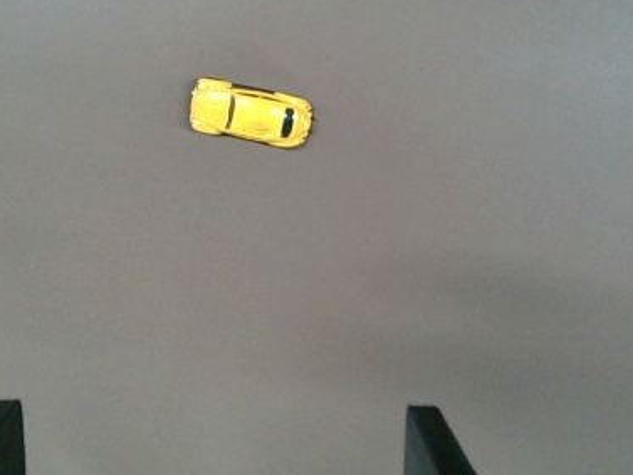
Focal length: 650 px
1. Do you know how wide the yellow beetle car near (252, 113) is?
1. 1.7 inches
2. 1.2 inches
1
